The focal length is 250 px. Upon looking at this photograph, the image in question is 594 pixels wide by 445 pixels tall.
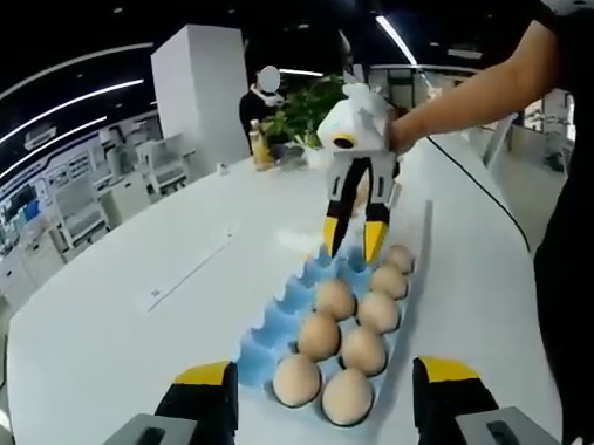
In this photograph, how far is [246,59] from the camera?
10.412 feet

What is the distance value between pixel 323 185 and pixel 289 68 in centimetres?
448.1

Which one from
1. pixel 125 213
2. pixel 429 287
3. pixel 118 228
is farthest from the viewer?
pixel 125 213

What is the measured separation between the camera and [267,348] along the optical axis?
224 mm

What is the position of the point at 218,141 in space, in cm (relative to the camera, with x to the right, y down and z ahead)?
(-101.9, -105.7, 298.4)

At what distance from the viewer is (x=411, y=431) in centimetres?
13.5

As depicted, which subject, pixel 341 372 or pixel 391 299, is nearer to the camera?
pixel 341 372

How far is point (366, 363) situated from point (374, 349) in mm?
14

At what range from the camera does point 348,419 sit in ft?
0.46

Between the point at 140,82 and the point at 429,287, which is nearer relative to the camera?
the point at 429,287

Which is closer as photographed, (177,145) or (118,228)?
(118,228)

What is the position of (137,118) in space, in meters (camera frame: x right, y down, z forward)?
(-3.503, -2.330, 4.271)

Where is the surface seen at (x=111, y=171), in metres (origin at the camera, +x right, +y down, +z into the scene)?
(-2.341, -0.700, 2.448)

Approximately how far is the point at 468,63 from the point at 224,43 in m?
5.09

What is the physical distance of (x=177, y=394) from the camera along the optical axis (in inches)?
2.69

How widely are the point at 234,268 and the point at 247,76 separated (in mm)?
3625

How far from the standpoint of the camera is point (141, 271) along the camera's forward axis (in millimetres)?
442

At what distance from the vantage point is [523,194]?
1883mm

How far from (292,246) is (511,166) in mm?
4199

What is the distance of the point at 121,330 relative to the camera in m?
0.29

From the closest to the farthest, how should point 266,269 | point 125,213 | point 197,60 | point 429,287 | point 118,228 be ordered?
point 429,287, point 266,269, point 118,228, point 125,213, point 197,60

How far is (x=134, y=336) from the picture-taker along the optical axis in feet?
0.92

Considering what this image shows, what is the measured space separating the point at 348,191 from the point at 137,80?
5.22m
